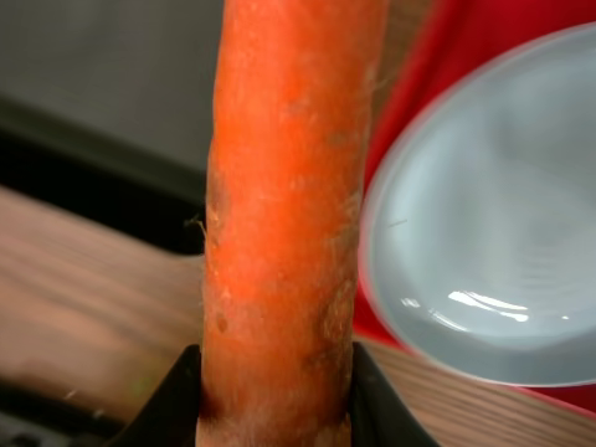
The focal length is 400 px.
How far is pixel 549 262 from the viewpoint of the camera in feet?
0.71

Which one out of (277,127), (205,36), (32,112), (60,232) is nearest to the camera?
(277,127)

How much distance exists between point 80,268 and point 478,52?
10.09 inches

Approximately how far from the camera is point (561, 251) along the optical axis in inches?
8.37

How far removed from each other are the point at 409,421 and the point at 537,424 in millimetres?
280

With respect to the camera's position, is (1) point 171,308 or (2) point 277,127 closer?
(2) point 277,127

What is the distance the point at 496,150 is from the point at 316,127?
5.87 inches

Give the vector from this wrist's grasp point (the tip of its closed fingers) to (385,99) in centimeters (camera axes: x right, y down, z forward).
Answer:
(4.6, -9.1, 9.4)

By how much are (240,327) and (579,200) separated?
0.635 feet

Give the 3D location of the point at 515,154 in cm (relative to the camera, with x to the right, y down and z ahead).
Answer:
(10.1, -3.2, 19.2)

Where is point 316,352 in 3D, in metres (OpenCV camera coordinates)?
(0.003, 0.025, 0.077)

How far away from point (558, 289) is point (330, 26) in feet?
0.71

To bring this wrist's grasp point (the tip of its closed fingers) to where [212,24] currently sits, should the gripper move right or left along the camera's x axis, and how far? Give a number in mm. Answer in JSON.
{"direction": "left", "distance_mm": 33}

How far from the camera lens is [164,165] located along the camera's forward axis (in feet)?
0.70

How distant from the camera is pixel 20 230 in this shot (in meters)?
0.25

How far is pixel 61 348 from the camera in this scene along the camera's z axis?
0.30 metres

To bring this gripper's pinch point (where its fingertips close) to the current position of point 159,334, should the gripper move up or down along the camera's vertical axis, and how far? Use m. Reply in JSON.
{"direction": "down", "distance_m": 0.044}

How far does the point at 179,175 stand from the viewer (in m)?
0.22

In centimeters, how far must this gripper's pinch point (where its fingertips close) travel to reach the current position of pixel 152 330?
21.1

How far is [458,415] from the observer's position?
28.1cm

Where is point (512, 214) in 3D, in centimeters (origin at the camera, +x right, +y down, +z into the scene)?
(10.7, -0.5, 20.6)

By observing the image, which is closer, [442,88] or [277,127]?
[277,127]

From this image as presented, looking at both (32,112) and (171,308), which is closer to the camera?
(32,112)

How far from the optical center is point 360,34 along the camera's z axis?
7.4cm

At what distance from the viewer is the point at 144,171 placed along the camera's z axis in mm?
218

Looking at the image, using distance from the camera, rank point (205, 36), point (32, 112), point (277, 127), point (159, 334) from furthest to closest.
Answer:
point (159, 334), point (32, 112), point (205, 36), point (277, 127)

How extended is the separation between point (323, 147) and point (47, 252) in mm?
247
